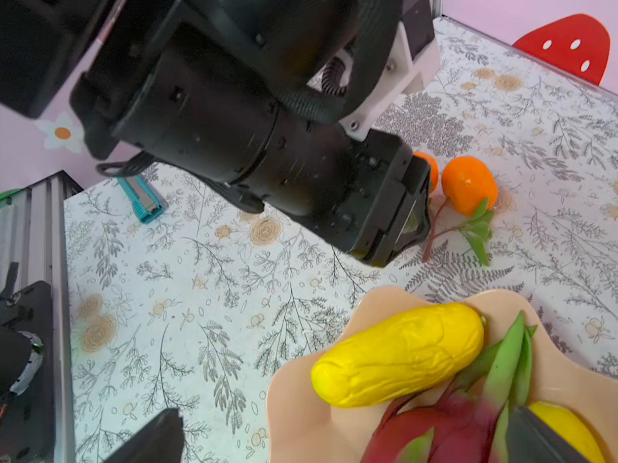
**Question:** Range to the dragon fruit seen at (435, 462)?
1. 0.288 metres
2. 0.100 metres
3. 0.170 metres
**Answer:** 3

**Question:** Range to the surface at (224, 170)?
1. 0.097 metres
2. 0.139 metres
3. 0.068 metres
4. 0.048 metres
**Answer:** 2

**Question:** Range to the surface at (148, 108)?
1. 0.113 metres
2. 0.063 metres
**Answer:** 1

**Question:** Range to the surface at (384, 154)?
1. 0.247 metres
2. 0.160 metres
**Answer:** 2

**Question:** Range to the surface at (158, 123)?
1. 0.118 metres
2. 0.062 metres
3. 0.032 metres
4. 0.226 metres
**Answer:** 1

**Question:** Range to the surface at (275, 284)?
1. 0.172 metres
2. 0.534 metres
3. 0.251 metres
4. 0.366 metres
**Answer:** 4

